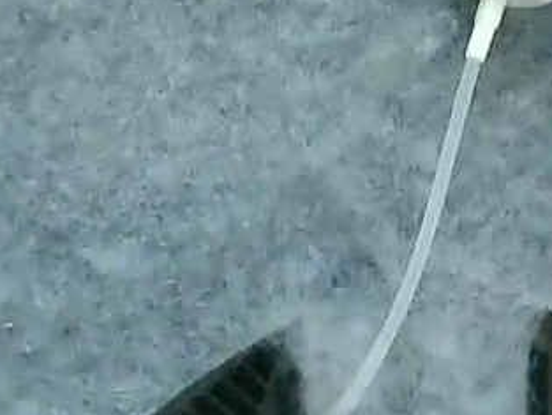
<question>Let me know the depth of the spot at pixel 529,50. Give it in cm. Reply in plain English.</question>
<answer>Relative to the camera, the spot at pixel 529,50 sits at a depth of 16.5 cm.</answer>
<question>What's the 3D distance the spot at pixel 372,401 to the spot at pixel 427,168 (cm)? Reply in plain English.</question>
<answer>The Euclidean distance from the spot at pixel 372,401 to the spot at pixel 427,168 measures 4.9 cm.</answer>
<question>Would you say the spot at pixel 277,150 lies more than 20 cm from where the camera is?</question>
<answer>Nope</answer>
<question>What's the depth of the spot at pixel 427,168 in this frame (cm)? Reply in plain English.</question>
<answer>The spot at pixel 427,168 is at a depth of 16.4 cm.</answer>
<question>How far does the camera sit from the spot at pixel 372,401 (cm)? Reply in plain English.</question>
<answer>The z-distance from the camera to the spot at pixel 372,401 is 15.7 cm.</answer>
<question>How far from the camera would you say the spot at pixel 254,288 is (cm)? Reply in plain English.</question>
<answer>The estimated depth of the spot at pixel 254,288 from the camera is 16.5 cm.</answer>
